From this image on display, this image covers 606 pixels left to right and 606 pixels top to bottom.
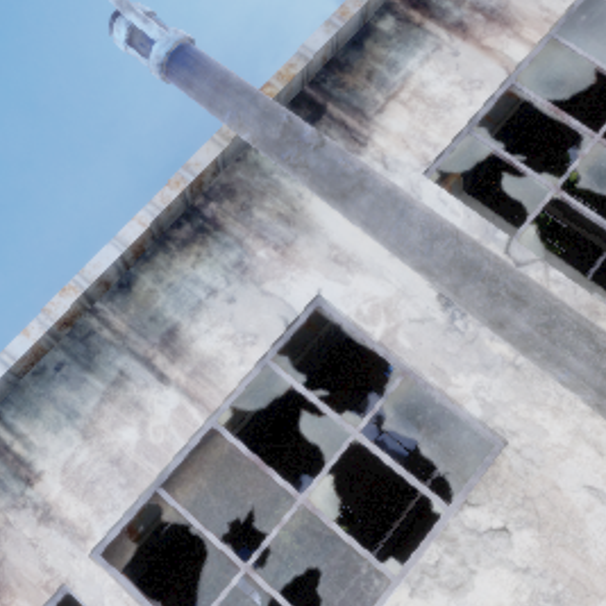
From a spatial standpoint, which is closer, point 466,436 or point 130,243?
point 130,243

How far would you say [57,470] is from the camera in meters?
7.63

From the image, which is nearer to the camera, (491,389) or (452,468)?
(491,389)

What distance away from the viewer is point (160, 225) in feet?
27.4

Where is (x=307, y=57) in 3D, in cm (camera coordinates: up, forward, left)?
(293, 885, -3)

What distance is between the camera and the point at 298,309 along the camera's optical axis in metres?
8.25

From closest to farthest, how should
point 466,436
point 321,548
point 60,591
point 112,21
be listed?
point 112,21, point 60,591, point 466,436, point 321,548

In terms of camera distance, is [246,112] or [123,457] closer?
[246,112]

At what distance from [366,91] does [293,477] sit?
18565mm

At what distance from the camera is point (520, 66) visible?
953 cm

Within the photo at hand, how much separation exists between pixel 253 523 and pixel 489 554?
18.7m

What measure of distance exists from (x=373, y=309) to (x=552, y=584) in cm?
339

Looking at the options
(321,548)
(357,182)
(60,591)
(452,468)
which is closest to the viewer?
(357,182)

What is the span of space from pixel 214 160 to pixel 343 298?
7.17 ft

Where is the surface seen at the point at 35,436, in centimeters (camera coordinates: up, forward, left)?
(-147, 774, 292)

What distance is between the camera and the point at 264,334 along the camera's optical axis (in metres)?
8.15

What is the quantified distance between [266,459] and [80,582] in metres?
18.7

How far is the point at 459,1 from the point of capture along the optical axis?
9.67m

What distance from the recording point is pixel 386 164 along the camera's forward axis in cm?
887

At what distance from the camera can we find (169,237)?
8527mm

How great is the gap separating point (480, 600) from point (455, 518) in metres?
0.82

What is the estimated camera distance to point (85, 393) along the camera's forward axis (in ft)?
25.9

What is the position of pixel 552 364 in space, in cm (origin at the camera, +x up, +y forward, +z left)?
(-30, 346, -117)
